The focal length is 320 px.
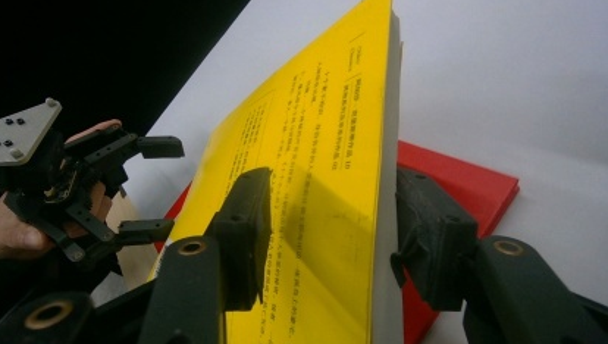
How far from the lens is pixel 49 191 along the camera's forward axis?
0.801 feet

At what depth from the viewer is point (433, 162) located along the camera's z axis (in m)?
0.17

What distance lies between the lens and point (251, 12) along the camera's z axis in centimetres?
47.4

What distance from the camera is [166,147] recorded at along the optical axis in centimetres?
31.6

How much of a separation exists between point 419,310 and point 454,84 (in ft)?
0.45

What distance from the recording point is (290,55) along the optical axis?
34.4cm

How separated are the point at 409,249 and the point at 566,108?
5.34 inches

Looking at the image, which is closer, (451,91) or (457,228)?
(457,228)

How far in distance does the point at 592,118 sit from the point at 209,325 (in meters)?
0.18

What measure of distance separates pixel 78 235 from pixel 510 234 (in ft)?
0.94

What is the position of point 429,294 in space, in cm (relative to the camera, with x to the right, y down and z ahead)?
(2.9, 2.8, 7.3)

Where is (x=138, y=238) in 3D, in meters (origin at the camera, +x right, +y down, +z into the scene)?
(-0.130, 0.053, 0.249)

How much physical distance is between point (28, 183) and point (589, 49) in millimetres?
360

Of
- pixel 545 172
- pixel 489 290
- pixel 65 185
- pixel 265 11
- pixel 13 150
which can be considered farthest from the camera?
pixel 265 11

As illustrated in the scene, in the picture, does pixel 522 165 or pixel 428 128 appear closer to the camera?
pixel 522 165

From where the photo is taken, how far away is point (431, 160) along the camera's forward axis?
0.17 meters

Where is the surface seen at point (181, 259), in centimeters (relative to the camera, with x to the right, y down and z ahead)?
(-2.5, 1.8, 6.4)

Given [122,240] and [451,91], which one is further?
[122,240]

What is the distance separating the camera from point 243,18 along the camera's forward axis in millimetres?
482

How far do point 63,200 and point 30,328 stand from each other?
0.24 m

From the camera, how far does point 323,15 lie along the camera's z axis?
34.4cm

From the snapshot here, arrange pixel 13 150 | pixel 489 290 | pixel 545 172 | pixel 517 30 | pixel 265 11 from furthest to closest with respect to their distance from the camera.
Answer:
pixel 265 11 > pixel 13 150 > pixel 517 30 > pixel 545 172 > pixel 489 290

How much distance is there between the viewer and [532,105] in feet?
0.54
